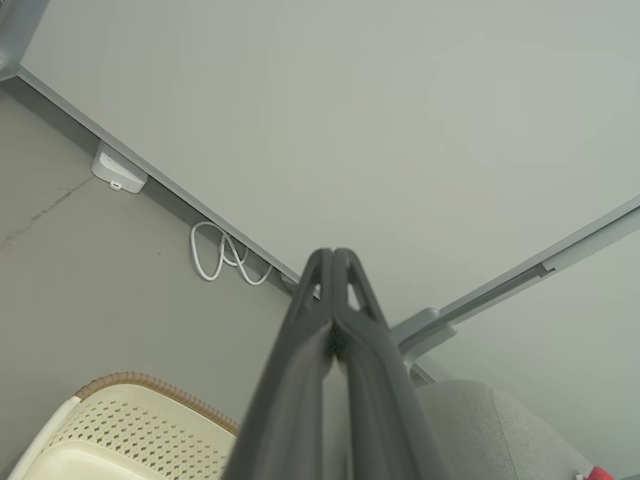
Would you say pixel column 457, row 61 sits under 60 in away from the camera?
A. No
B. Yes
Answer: B
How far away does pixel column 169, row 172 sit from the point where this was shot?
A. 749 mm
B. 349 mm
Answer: A
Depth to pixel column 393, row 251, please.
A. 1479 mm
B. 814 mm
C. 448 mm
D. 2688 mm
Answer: B
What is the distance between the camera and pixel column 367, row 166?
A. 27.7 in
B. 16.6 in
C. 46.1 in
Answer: A
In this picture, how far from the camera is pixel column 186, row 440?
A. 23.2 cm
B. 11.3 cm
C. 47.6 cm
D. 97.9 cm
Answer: C
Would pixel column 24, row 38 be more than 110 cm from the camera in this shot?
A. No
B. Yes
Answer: A
